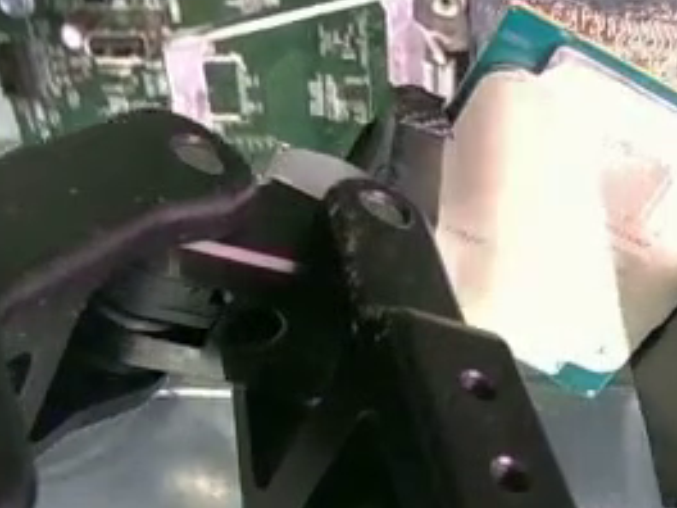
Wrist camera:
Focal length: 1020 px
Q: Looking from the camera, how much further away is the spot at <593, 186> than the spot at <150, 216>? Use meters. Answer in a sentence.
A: The additional distance from the camera to the spot at <593, 186>, beyond the spot at <150, 216>, is 0.041 metres.
